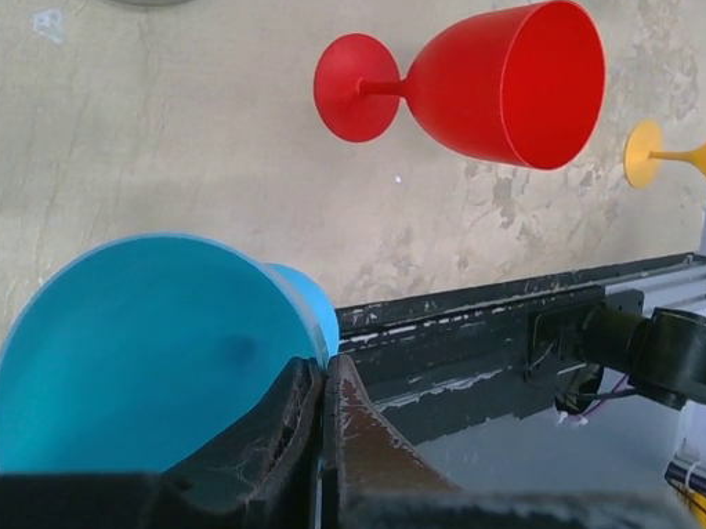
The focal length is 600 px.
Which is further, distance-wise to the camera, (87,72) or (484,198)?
(484,198)

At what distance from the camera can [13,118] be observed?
1.000 ft

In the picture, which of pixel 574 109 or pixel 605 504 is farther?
pixel 574 109

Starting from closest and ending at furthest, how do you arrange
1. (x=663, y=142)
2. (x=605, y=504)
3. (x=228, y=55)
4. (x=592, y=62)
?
(x=605, y=504)
(x=592, y=62)
(x=228, y=55)
(x=663, y=142)

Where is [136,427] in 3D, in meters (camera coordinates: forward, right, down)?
(0.183, -0.067, 0.050)

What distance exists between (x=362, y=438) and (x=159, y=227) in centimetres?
30.3

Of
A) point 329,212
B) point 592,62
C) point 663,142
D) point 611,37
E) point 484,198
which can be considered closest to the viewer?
point 592,62

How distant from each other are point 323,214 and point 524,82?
0.166 m

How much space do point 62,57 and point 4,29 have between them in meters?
0.028

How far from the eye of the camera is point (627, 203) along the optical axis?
657 mm

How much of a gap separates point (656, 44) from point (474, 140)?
1.480 ft

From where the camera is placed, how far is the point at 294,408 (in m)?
0.104

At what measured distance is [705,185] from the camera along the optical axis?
75.5 cm

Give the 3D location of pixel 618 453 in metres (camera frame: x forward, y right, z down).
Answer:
(0.743, 0.335, 0.239)

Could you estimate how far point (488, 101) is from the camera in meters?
0.279

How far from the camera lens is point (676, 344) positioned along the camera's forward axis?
0.527 meters

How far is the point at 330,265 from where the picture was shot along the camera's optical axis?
17.37 inches

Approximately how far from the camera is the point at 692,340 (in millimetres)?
520

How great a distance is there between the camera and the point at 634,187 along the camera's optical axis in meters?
0.658

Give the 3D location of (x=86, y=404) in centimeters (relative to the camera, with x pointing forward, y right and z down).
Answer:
(17.4, -7.8, 4.1)

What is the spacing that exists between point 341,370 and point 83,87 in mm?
270

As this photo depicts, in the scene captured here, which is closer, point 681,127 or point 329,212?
point 329,212

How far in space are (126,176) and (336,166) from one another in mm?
147
